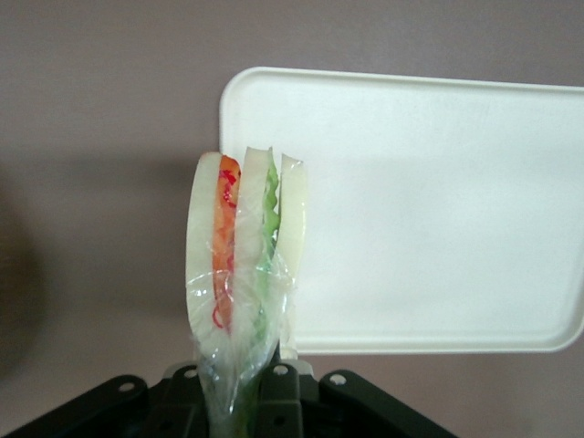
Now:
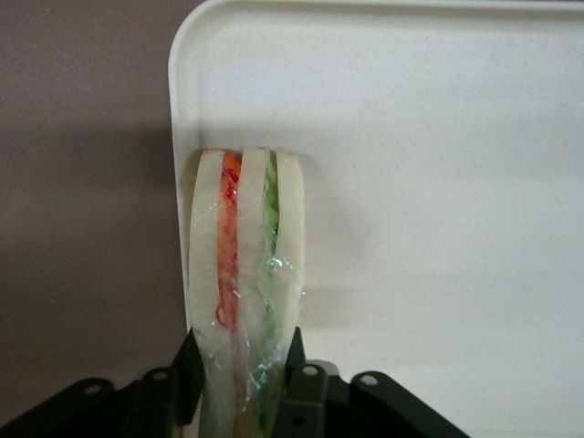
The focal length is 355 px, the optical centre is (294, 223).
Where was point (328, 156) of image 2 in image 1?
[312, 156]
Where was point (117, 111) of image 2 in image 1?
[189, 129]
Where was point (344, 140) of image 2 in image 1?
[321, 148]
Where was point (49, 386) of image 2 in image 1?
[127, 308]
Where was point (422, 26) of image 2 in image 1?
[363, 86]
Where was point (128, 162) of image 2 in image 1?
[193, 159]
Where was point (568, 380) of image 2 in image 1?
[456, 295]
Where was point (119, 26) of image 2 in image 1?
[194, 81]
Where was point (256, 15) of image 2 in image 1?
[273, 78]
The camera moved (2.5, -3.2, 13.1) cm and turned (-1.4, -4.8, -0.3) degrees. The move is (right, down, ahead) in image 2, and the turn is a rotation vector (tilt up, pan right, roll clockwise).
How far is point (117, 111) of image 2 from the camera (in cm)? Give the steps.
In image 1: (189, 129)
Lens distortion: small
Corrected for the turn = (189, 129) rotated by (1.4, 4.8, 0.3) degrees = (221, 121)
Shift in x = 221 − 117 = 104 px
Pixels from centre = 221 − 294 = -73 px
Depth = (focal length × move right − pixels from centre × move ahead) / shift = (355 × 2.5 − (-73) × 13.1) / 104 = (887.5 − (-956.3)) / 104 = 1843.8 / 104 = 17.7 cm
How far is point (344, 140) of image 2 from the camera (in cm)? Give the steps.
In image 1: (321, 148)
Lens distortion: small
Corrected for the turn = (321, 148) rotated by (1.4, 4.8, 0.3) degrees = (352, 138)
Shift in x = 352 − 344 = 8 px, too small to triangulate
Depth ≈ 18.1 cm
